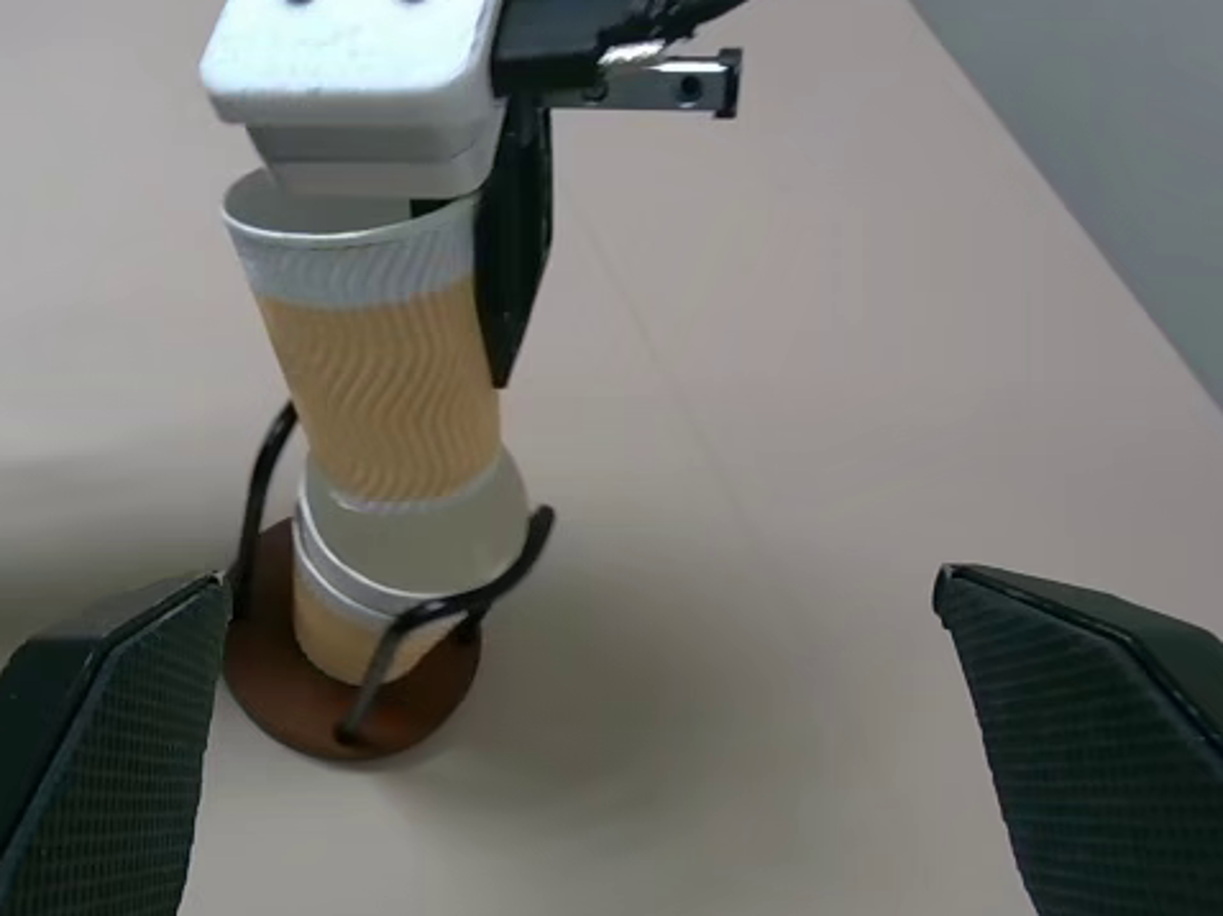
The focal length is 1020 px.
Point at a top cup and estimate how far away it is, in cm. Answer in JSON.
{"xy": [364, 285], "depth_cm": 22.1}
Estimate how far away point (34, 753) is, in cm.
6.6
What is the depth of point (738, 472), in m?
0.502
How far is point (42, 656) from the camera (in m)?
0.075
